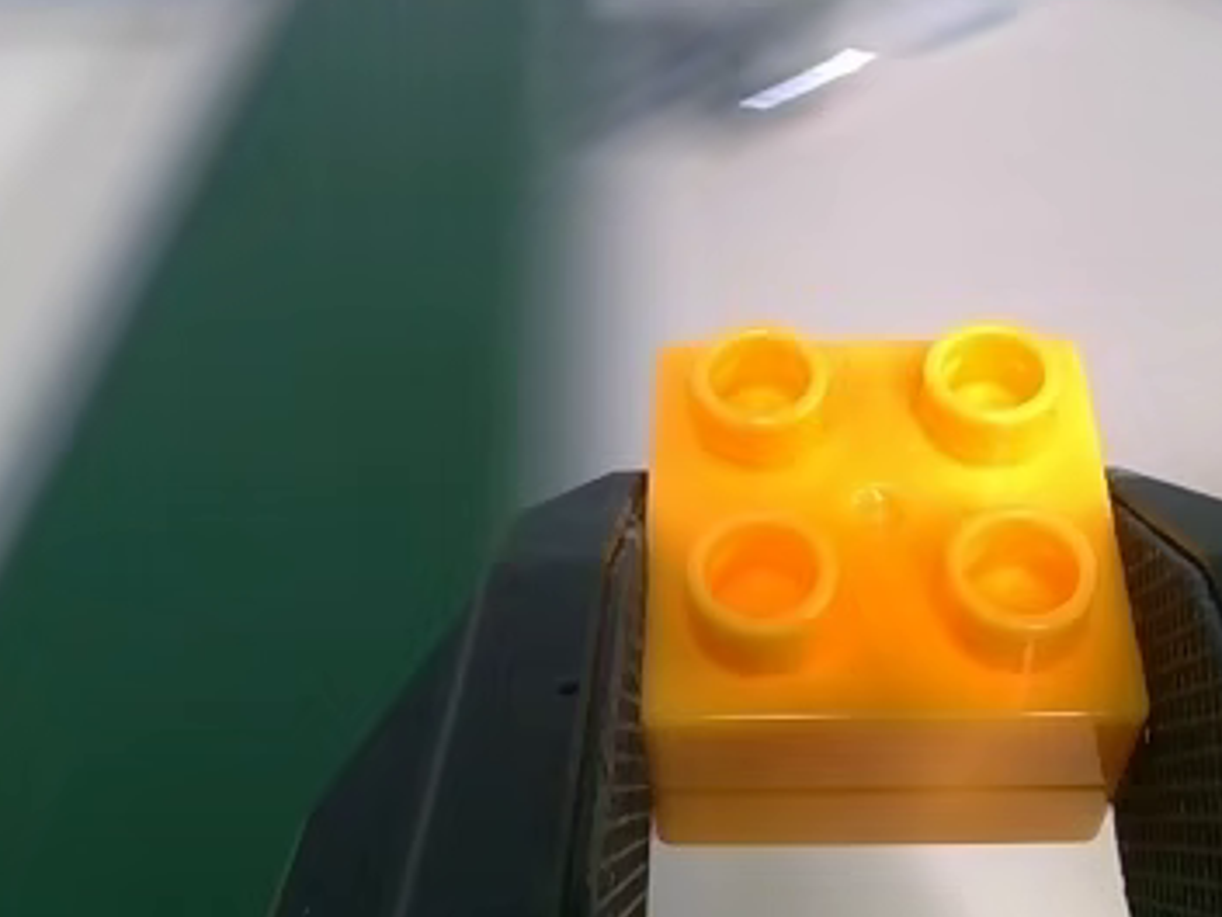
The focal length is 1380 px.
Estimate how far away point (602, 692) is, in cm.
7.1
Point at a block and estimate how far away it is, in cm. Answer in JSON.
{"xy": [883, 550], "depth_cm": 8.9}
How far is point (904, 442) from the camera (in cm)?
9.5
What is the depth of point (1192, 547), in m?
0.081
